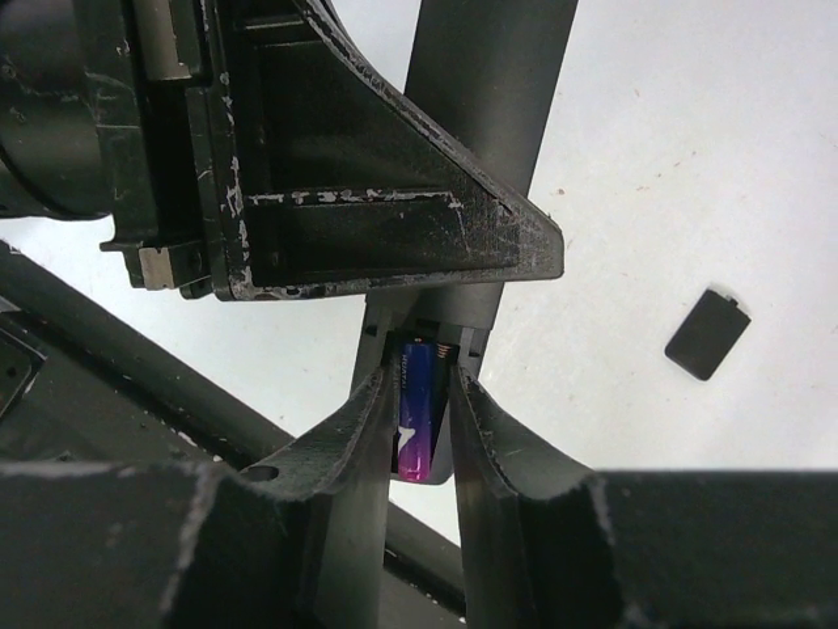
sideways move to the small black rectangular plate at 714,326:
right 8.3in
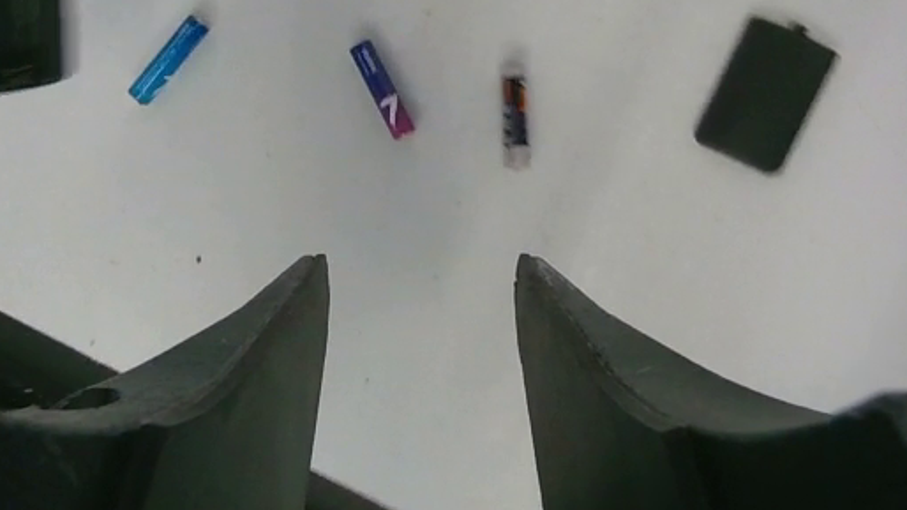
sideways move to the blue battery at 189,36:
left 4.0in
